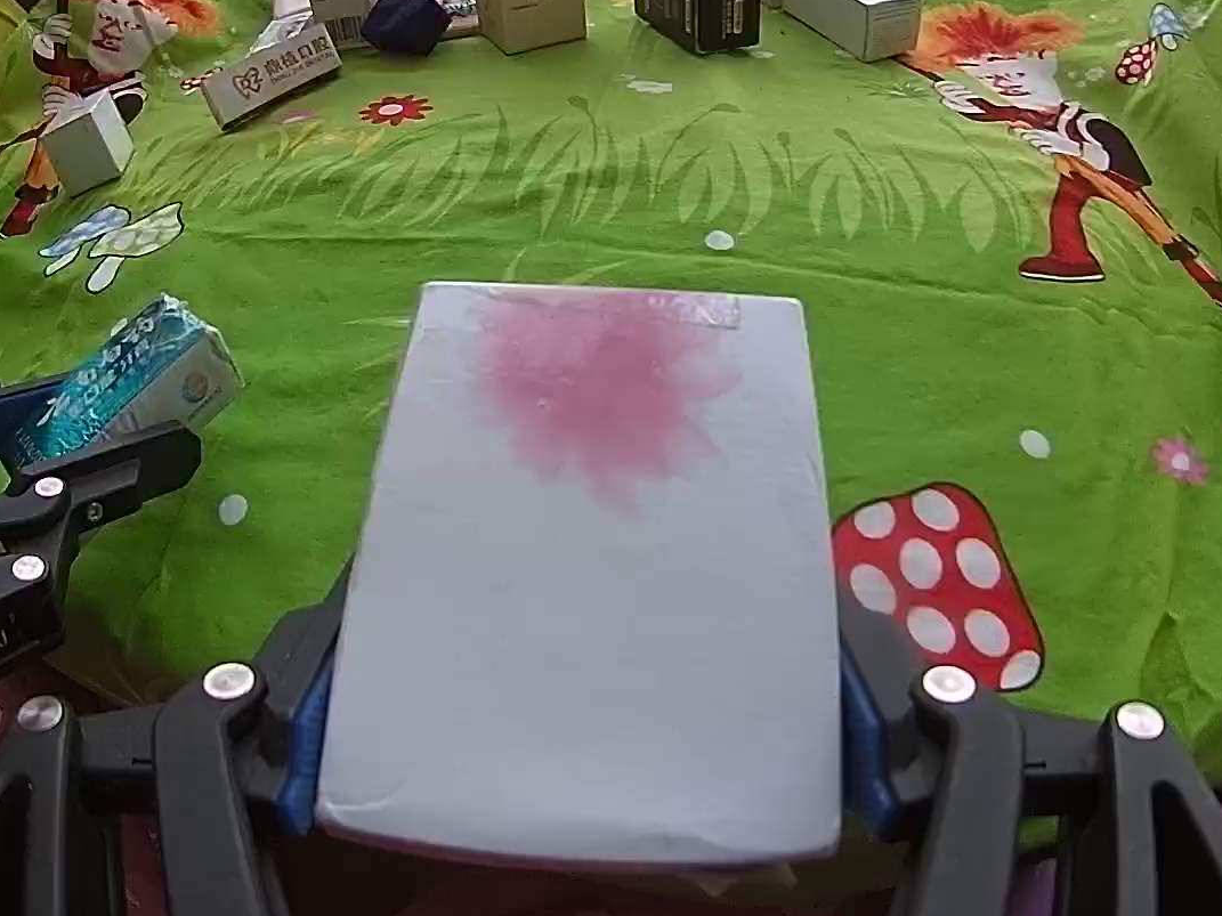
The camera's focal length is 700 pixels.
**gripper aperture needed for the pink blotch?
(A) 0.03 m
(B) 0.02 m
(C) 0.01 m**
A

